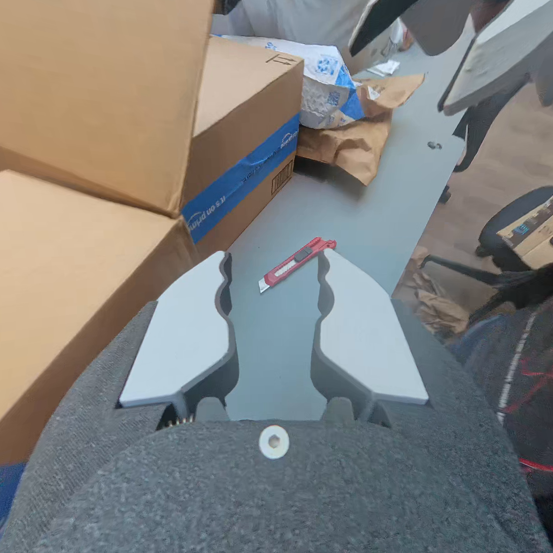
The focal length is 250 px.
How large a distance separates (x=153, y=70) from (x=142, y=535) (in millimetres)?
223

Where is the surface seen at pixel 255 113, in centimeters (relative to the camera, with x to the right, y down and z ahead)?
(-2.6, -21.5, 32.5)

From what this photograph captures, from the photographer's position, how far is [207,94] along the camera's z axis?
0.306 meters

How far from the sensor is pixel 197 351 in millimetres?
73

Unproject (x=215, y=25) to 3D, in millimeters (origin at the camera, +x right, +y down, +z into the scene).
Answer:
(-121, -500, 486)

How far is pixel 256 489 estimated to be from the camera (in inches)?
1.75

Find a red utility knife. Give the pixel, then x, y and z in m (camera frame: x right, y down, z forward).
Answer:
(296, 263), at (0.035, -0.023, 0.424)

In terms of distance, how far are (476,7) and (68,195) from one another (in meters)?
0.312

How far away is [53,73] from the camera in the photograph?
0.182m

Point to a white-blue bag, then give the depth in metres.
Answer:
[327, 85], 0.386 metres

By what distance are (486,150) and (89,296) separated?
2564mm

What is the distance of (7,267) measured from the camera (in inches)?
6.68

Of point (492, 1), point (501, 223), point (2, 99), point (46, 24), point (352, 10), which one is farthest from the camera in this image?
point (501, 223)

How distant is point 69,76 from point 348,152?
0.421 metres

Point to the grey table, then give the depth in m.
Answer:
[366, 205], 0.507 m

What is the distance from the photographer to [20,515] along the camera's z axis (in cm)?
4.5

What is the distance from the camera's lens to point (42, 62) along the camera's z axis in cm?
18.1

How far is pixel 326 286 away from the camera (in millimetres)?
100

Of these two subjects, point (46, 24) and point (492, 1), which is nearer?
point (492, 1)

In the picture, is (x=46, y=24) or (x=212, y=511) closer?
(x=212, y=511)
